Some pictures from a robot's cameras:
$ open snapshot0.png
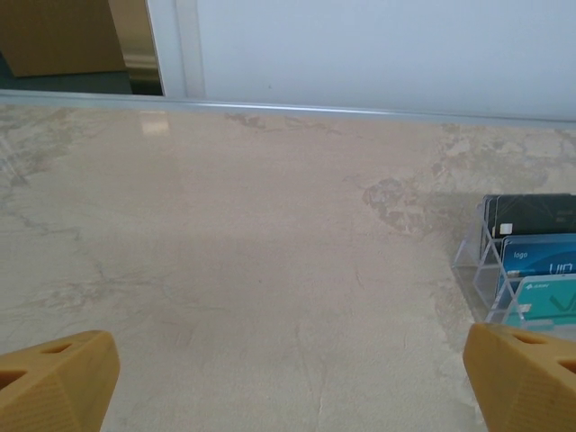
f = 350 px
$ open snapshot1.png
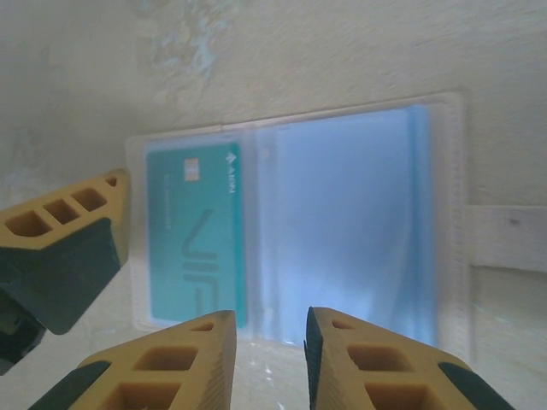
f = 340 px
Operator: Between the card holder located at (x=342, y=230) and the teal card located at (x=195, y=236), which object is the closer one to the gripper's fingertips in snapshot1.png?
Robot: The card holder.
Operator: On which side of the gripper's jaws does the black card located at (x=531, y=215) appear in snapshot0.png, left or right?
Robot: Right.
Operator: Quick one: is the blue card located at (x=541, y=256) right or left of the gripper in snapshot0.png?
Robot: Right.
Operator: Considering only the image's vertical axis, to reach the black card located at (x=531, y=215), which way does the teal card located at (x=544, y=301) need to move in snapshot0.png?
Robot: Up.
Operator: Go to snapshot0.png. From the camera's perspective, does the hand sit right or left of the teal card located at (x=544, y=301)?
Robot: Left.
